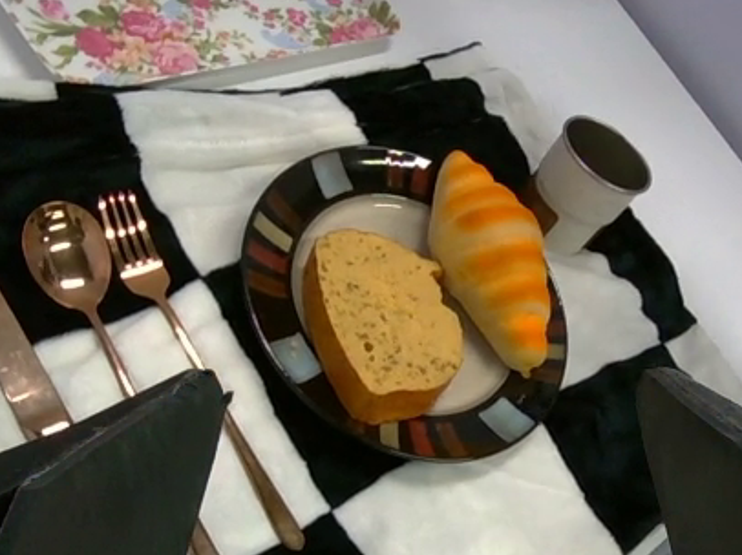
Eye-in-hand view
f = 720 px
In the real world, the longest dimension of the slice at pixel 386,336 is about 0.119 m.
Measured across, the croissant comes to 0.074 m.
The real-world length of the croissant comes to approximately 0.117 m.
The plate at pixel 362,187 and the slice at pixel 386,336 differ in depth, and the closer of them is the slice.
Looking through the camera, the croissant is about 0.448 m away.
